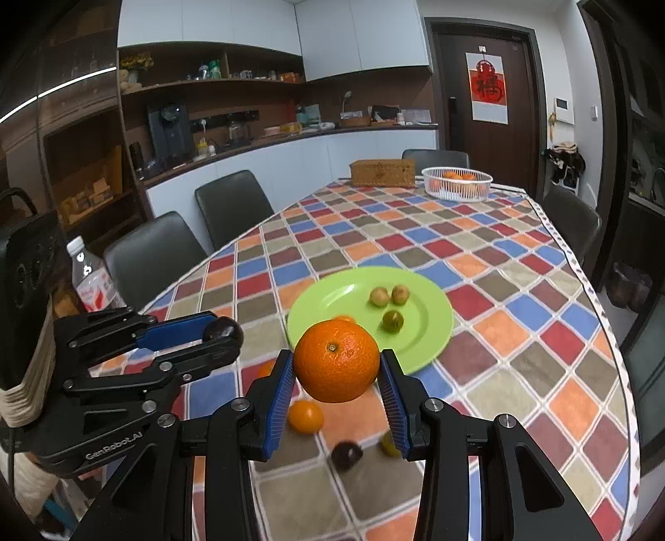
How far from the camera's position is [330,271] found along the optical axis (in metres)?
0.47

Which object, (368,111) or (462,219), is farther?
(368,111)

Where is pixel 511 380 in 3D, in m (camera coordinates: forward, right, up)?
(0.229, 0.199, -0.107)

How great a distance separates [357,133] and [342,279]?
1814 mm

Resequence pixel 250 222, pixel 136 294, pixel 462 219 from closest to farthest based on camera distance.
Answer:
pixel 462 219
pixel 136 294
pixel 250 222

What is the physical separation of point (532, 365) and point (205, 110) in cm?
197.4

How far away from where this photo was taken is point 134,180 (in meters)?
0.79

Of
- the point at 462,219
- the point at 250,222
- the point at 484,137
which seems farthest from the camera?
the point at 484,137

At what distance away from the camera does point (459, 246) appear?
19.06 inches

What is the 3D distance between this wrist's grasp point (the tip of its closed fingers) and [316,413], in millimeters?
124

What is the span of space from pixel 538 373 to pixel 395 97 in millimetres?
2240

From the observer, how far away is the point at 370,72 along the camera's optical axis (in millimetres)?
1603

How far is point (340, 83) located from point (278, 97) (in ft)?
1.84

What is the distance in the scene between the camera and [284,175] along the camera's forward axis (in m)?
1.50

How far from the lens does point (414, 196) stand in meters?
0.81

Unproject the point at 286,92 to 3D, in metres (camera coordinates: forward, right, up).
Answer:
(1.841, -0.465, 1.794)

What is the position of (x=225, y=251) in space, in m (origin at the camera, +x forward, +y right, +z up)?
(0.623, -0.289, 0.092)

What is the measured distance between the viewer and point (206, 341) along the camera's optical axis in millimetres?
134

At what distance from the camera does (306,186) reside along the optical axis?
68.14 inches

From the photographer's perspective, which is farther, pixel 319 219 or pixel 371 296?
pixel 319 219

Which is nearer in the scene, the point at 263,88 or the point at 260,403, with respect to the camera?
the point at 260,403

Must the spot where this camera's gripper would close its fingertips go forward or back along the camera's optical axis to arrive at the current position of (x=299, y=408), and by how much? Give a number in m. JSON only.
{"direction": "forward", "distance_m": 0.093}

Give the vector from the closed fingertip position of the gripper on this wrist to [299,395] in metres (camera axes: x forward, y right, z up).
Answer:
(0.133, -0.041, -0.083)

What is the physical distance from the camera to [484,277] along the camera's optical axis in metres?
0.39

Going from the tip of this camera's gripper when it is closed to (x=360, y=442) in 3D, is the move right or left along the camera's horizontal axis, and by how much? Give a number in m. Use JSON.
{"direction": "right", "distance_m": 0.021}

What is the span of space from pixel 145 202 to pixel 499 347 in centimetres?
122.3

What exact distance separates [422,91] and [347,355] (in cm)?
228.6
